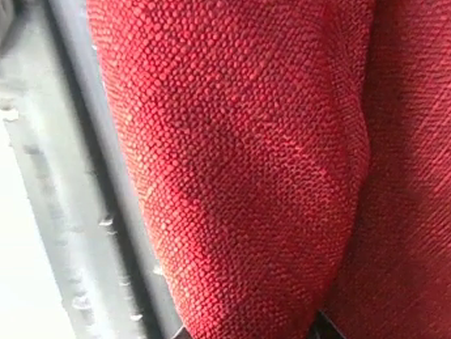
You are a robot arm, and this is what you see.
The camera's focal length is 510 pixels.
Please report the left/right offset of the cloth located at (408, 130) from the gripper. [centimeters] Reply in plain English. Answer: 3.1 cm right to line up with the cloth located at (408, 130).
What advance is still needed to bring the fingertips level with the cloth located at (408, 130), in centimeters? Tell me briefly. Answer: Approximately 0.7 cm.
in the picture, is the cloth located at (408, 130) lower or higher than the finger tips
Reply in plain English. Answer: The cloth located at (408, 130) is higher in the picture.
